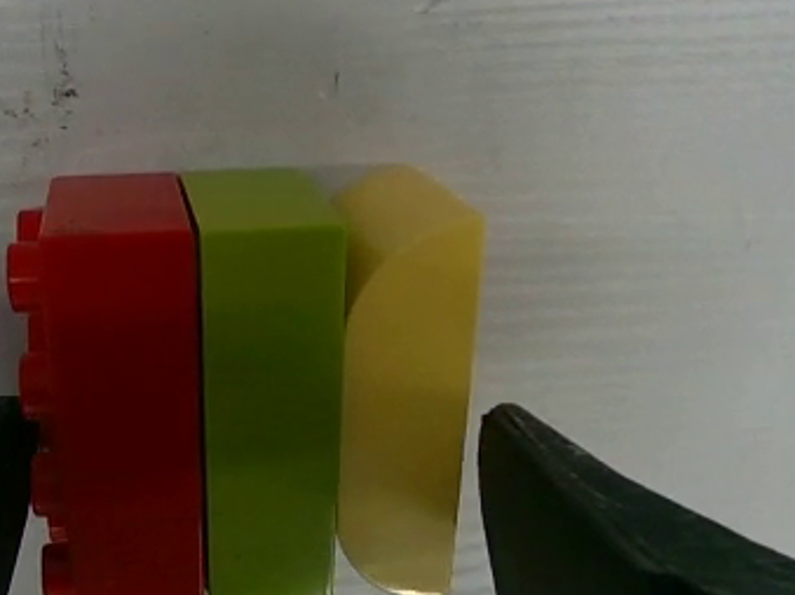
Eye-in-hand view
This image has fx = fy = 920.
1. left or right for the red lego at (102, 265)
left
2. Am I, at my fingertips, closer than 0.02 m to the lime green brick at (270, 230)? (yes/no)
no
